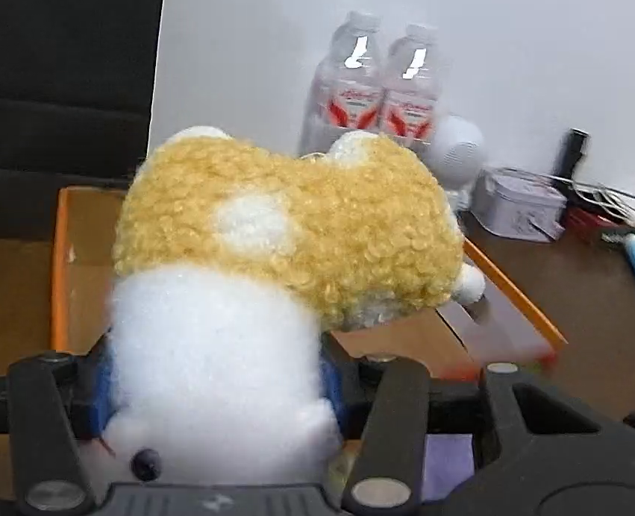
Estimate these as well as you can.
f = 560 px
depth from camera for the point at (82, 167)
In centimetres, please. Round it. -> Roughly 44 cm.
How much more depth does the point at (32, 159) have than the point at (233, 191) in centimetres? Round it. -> Roughly 29 cm.
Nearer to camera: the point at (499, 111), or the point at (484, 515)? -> Pretty sure it's the point at (484, 515).
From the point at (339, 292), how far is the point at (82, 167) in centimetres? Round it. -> About 38 cm apart.
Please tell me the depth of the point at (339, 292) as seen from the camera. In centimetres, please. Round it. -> Estimated at 13 cm.
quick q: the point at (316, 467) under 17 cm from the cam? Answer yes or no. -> yes
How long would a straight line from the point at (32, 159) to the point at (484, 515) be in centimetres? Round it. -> Roughly 46 cm in a straight line.
